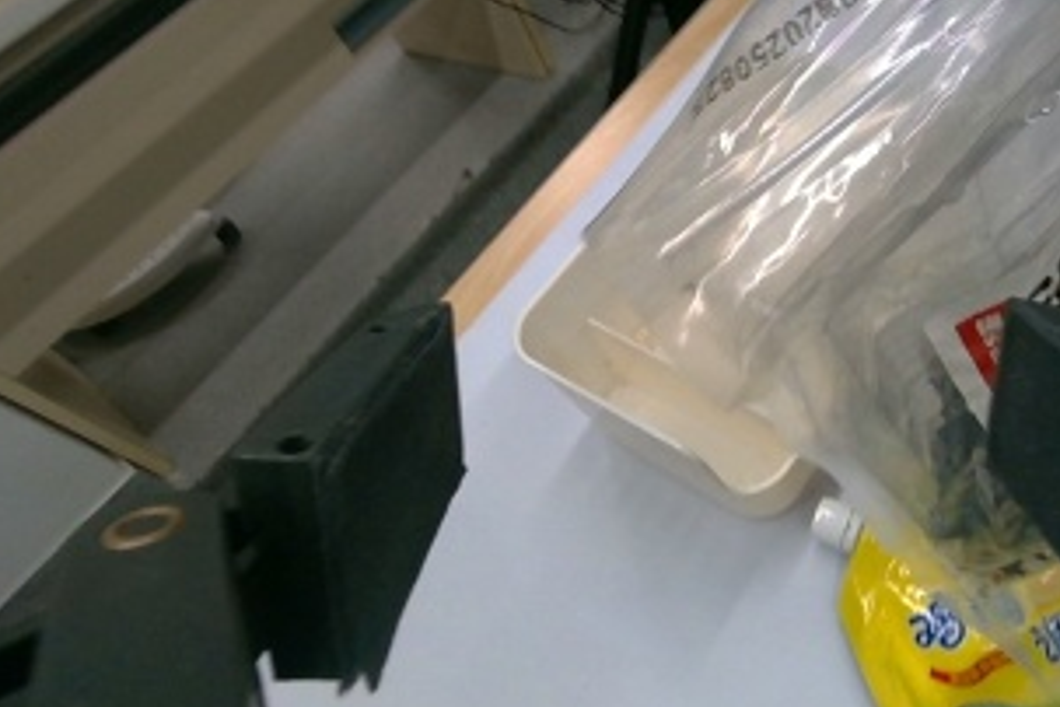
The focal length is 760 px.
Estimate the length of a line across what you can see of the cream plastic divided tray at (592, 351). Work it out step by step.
Real size ≈ 15.4 cm
Opposite edges: (540, 295), (778, 511)
Size in pixels = √((778 - 540)² + (511 - 295)²) = 321 px
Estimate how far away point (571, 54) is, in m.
1.810
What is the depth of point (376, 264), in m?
1.565
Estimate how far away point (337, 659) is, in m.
0.069
